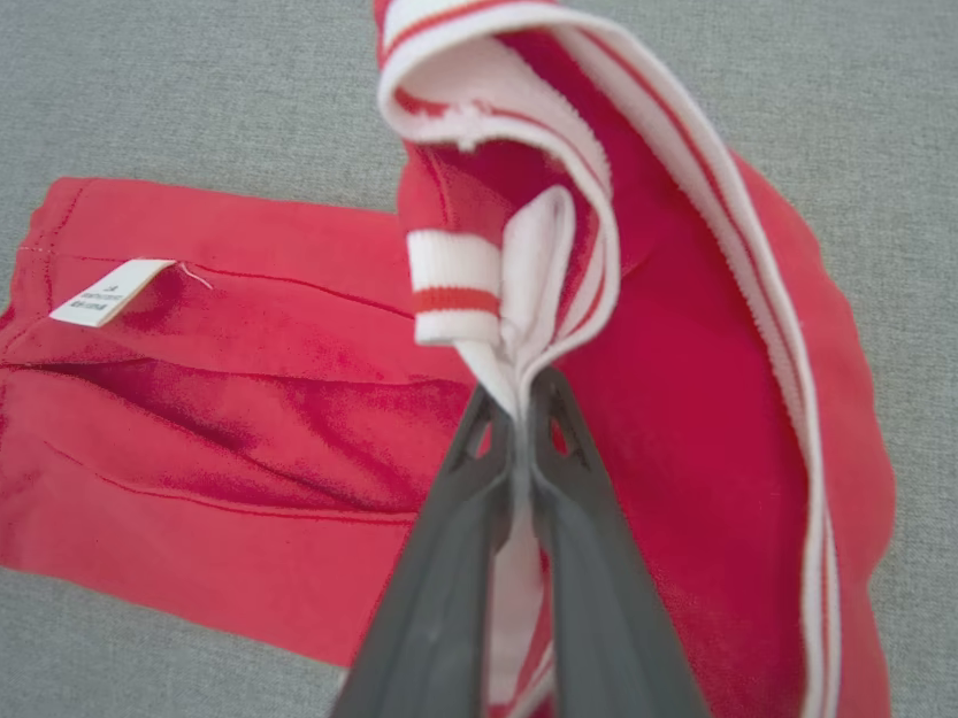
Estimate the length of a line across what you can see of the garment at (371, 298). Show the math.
True size ≈ 31.3 cm
Opposite edges: (29, 234), (871, 392)
Size in the image = √((871 − 29)² + (392 − 234)²) = 857 px
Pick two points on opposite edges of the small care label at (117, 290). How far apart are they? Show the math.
True size ≈ 3.7 cm
Opposite edges: (71, 322), (163, 260)
Size in the image = √((163 − 71)² + (322 − 260)²) = 111 px
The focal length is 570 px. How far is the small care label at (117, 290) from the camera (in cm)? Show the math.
Distance = focal length × true size ÷ size in the image = 570 × 3.7 ÷ 111 = 19.0 cm
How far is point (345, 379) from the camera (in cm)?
18.7
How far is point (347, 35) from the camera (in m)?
0.242
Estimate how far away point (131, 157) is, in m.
0.232
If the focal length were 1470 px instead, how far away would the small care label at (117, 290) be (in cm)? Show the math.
Distance = focal length × true size ÷ size in the image = 1470 × 3.7 ÷ 111 = 49.0 cm
